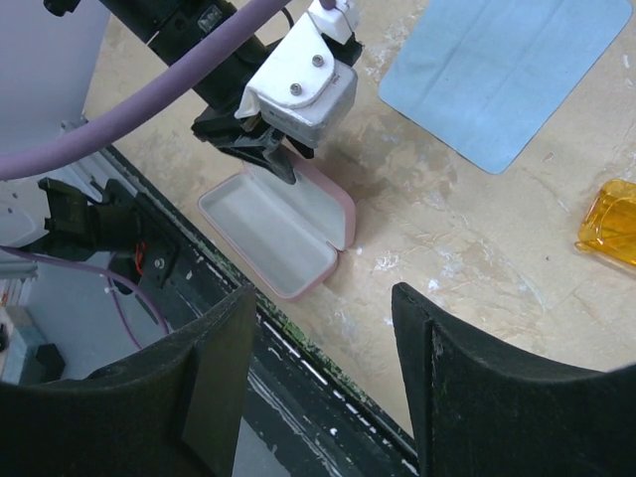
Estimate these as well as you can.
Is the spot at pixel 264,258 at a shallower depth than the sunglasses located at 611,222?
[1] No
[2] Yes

1

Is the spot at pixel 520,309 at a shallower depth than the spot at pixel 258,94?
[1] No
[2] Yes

1

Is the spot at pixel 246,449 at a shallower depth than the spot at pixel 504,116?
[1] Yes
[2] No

2

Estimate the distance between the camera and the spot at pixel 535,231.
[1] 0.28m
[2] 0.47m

1

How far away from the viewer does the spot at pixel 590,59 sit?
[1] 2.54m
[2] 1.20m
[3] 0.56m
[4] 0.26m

4

